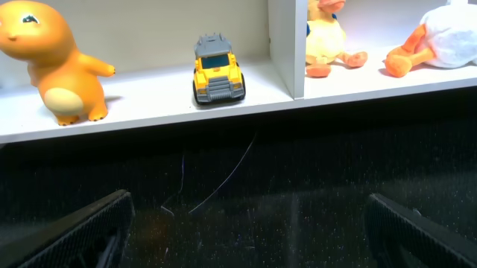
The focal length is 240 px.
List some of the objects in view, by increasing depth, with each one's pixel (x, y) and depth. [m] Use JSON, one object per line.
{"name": "orange dinosaur figurine", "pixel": [35, 33], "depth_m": 0.242}
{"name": "white plush toy", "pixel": [446, 36], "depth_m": 0.281}
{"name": "yellow toy truck", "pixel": [218, 75], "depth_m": 0.281}
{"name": "yellow duck plush toy", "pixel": [326, 39], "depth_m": 0.324}

